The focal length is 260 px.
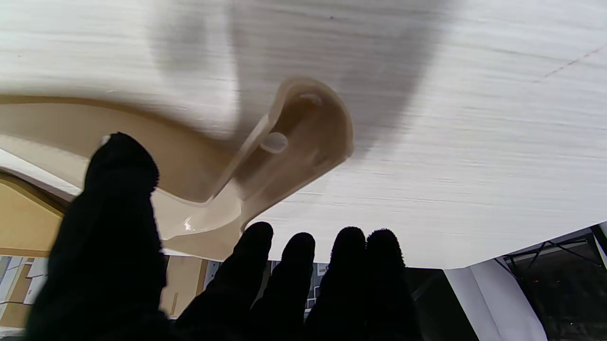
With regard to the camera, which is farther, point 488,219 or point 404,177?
point 488,219

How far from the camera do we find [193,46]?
0.116m

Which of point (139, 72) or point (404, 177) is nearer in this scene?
point (139, 72)

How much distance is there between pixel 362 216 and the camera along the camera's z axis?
0.872 ft

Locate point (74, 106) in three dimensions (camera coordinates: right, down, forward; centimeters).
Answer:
(-13.0, -4.1, 15.1)

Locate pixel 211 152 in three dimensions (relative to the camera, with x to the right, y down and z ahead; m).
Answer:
(-0.057, -0.016, 0.179)

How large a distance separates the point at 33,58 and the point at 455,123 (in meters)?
0.226

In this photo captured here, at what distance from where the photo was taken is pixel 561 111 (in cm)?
13.7

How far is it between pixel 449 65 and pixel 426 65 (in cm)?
1.1

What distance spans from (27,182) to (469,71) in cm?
34.7

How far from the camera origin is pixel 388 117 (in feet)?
0.480

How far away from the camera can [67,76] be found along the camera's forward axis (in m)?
0.133

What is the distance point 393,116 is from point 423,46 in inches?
1.62

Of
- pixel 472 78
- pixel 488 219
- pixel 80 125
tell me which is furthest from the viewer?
pixel 488 219

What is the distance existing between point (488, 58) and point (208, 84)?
0.132 m

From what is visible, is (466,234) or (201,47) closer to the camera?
(201,47)

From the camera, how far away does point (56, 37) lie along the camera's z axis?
0.115m

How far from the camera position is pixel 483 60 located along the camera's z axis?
0.379 ft

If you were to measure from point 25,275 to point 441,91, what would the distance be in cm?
86.4

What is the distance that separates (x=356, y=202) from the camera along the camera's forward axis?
0.242m

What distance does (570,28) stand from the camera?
0.101 m

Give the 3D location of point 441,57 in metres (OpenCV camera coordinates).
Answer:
(0.066, -0.053, 0.115)

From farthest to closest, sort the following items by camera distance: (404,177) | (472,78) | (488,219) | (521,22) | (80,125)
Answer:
1. (488,219)
2. (404,177)
3. (80,125)
4. (472,78)
5. (521,22)
